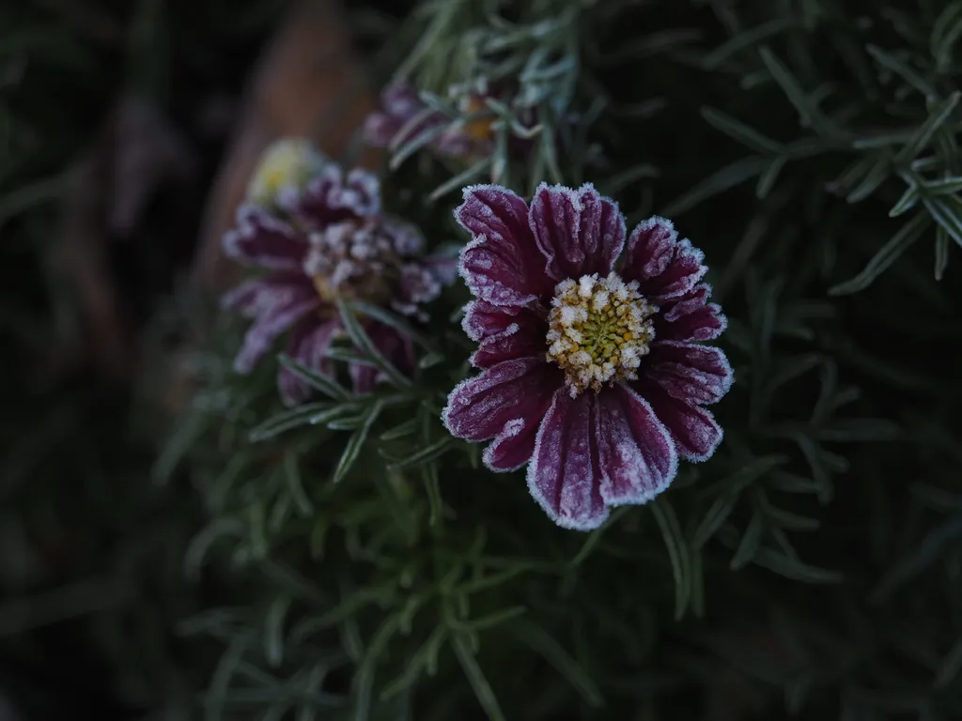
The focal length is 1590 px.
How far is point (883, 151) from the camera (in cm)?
26.0
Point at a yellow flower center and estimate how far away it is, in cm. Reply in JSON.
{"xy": [598, 330], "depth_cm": 23.0}
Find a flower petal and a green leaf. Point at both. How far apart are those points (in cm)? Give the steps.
Flower petal: at (568, 464), depth ≈ 22.7 cm
Green leaf: at (675, 553), depth ≈ 24.5 cm
Gap across the image ≈ 2.3 cm
Depth gap = 24.5 − 22.7 = 1.8 cm
Distance = √(gap across the image² + depth gap²) = √(2.3² + 1.8²) = 2.9 cm
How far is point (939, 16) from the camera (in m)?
0.27
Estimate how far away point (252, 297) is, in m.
0.28
